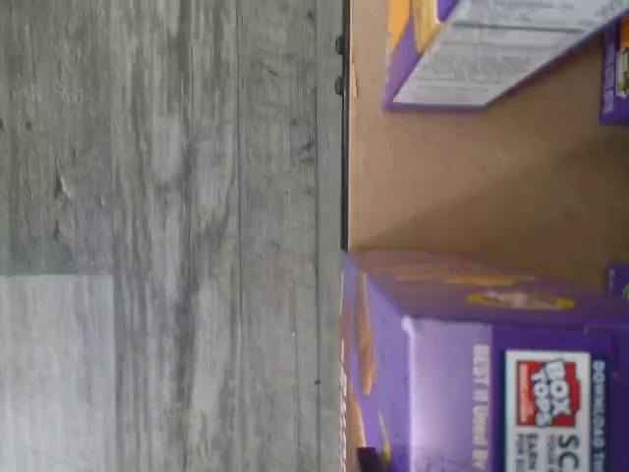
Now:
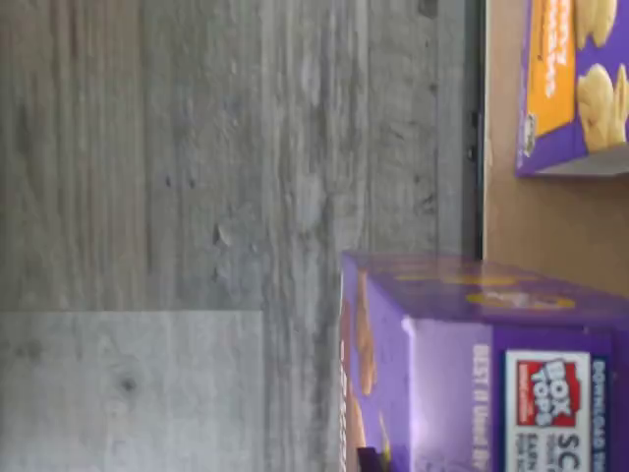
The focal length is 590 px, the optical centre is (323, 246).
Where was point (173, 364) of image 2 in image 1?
[9, 337]
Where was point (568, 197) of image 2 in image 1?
[445, 134]
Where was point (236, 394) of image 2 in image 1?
[83, 372]
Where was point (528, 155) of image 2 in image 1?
[387, 79]
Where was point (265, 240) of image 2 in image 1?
[116, 192]
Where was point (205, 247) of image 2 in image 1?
[45, 200]
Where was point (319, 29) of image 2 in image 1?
out of view
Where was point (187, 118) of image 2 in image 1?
[22, 48]
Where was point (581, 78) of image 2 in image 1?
out of view
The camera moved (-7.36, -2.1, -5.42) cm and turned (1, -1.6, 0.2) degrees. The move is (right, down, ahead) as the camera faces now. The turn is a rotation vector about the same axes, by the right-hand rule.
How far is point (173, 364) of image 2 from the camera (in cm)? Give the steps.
In image 1: (9, 337)
Lens distortion: small
With the camera's turn undone = (9, 337) rotated by (-1, 1.6, -0.2) degrees = (29, 347)
Disparity in x = 29 − 173 = -144 px
Pixels from centre = 29 − 323 = -294 px
Depth = (focal length × move right − pixels from centre × move ahead) / disparity = (590 × (-7.36) − (-294) × (-5.42)) / (-144) = (-4342.4 − 1593.48) / (-144) = -5935.88 / (-144) = 41.2 cm
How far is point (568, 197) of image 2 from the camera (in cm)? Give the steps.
In image 1: (445, 134)
Lens distortion: small
With the camera's turn undone = (445, 134) rotated by (-1, 1.6, -0.2) degrees = (461, 144)
Disparity in x = 461 − 568 = -107 px
Pixels from centre = 461 − 323 = 138 px
Depth = (focal length × move right − pixels from centre × move ahead) / disparity = (590 × (-7.36) − 138 × (-5.42)) / (-107) = (-4342.4 − (-747.96)) / (-107) = -3594.44 / (-107) = 33.6 cm
